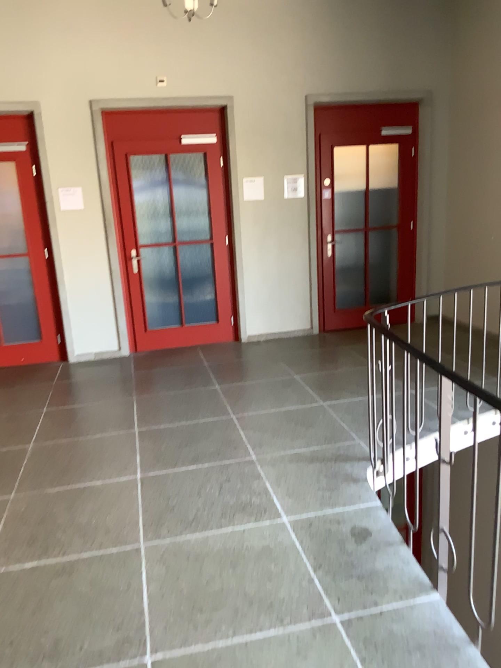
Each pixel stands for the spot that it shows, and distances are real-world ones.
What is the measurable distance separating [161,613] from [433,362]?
145 centimetres

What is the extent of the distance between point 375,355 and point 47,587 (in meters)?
1.84

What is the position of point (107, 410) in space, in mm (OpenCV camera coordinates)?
(-1080, 630, 4207)

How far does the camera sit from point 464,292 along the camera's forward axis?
3420mm

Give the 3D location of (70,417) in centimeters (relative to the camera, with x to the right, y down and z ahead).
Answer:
(-132, 67, 409)

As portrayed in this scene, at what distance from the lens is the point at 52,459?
3.45 meters

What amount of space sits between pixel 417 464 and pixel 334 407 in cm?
170

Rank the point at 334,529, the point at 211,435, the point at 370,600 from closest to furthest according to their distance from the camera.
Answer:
the point at 370,600 < the point at 334,529 < the point at 211,435

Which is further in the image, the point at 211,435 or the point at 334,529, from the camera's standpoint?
the point at 211,435

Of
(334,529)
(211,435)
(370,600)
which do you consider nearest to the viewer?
(370,600)

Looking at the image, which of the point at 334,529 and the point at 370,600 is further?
the point at 334,529

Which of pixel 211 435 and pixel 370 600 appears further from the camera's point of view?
pixel 211 435

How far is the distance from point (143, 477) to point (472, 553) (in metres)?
1.85

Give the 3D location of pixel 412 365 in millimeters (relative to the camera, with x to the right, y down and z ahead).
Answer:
(676, 161, 2303)

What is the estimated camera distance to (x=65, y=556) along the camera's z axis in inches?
98.4

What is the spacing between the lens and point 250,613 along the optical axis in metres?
2.11

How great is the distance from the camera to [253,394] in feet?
14.3

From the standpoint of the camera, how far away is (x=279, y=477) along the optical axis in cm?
309

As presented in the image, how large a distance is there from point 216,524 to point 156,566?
39 centimetres

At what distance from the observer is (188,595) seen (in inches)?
87.2

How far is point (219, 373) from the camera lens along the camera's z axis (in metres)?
4.87

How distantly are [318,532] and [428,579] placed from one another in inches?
20.9

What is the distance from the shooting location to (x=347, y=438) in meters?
3.53
